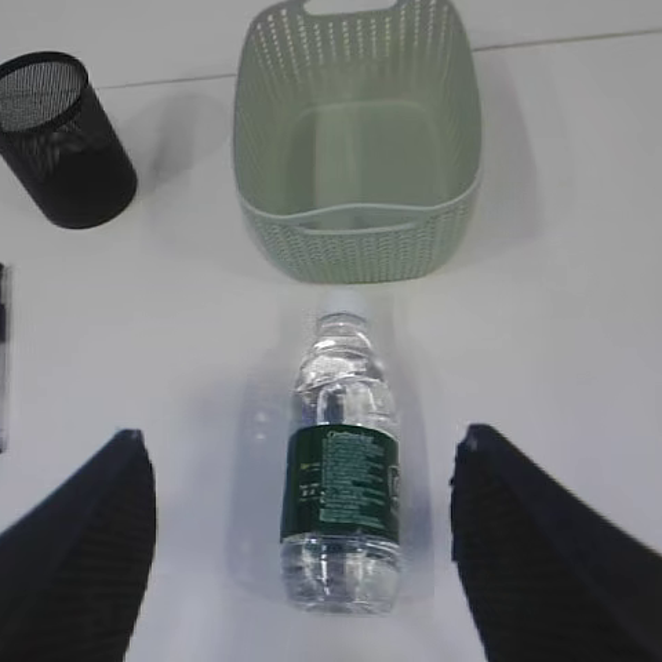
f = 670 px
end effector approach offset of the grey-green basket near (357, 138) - 439 mm
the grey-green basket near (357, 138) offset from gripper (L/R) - right 55 mm
